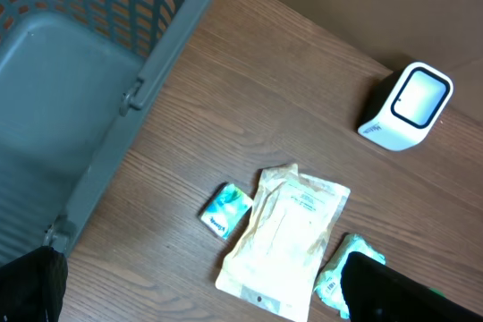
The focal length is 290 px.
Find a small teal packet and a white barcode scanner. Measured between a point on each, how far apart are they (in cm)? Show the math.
Small teal packet: pixel (230, 205), depth ≈ 44.0 cm
White barcode scanner: pixel (410, 97), depth ≈ 45.9 cm
Gap in the image plane ≈ 33.6 cm
Depth gap = 45.9 - 44.0 = 1.9 cm
Total distance = √(gap in the image plane² + depth gap²) = √(33.6² + 1.9²) = 33.7 cm
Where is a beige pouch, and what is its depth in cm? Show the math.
Pixel: (272, 263)
Opposite edges: (249, 224), (323, 254)
Size in pixels = √((323 - 249)² + (254 - 224)²) = 80 px
Actual size ≈ 12.5 cm
Distance = focal length × actual size / size in pixels = 290 × 12.5 / 80 = 45.3 cm
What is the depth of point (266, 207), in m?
0.45
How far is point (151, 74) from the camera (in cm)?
18.8
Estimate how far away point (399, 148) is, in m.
0.50
